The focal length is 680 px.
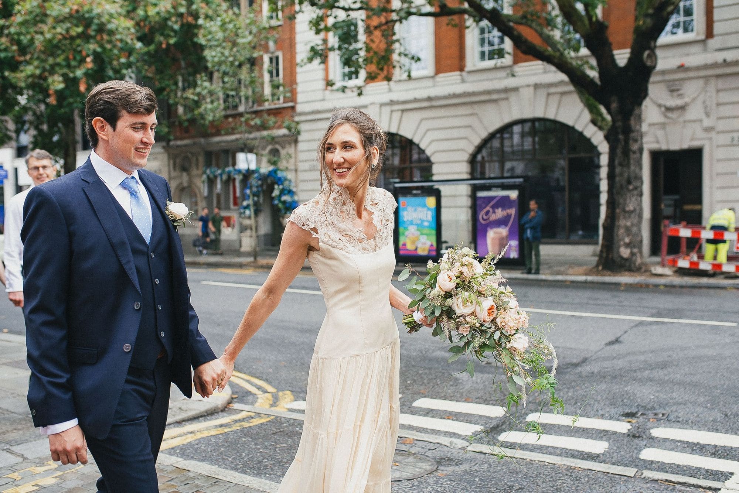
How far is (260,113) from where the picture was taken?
2886 cm

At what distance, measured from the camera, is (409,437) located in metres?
5.13

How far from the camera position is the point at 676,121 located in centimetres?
1928

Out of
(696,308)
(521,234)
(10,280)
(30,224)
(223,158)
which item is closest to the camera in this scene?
(30,224)

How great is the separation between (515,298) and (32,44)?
2436 cm

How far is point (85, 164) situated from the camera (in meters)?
2.66

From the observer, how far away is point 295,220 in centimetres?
292

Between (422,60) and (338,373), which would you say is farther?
(422,60)

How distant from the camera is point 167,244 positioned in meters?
2.79

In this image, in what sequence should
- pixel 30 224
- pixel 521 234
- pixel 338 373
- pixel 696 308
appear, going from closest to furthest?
pixel 30 224
pixel 338 373
pixel 696 308
pixel 521 234

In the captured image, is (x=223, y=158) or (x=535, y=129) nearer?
(x=535, y=129)

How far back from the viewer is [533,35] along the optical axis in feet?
72.1

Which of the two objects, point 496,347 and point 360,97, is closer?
point 496,347

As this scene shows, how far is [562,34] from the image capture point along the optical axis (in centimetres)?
1942

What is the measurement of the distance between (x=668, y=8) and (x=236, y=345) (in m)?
15.3

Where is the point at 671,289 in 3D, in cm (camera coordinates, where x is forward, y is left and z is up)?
(1412, -632, -90)

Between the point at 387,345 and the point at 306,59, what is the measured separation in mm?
17281

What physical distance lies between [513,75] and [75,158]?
1873cm

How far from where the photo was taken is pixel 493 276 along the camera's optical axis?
3191mm

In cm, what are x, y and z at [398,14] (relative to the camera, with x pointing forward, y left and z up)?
(1652, -71, 568)

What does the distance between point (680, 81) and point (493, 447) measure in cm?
1746

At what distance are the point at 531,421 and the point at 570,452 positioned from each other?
161 centimetres

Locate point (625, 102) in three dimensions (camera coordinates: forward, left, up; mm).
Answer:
(15875, -6002, 3385)
